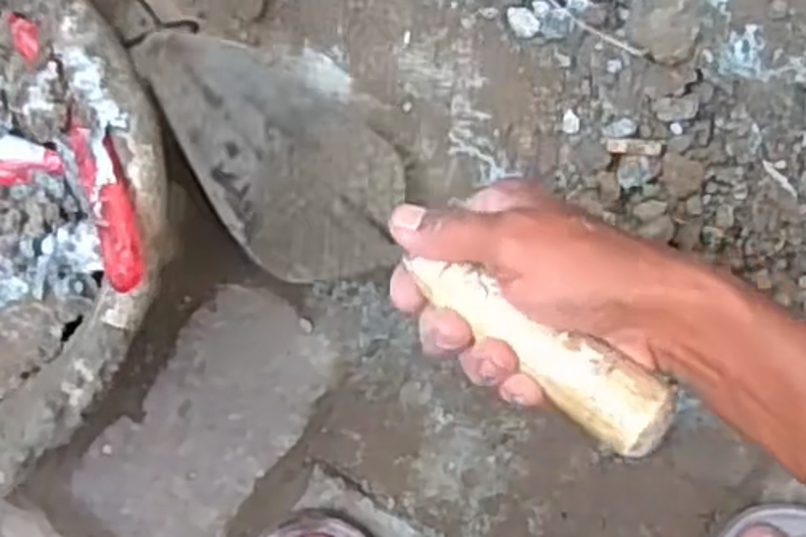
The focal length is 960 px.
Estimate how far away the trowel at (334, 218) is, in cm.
45.2
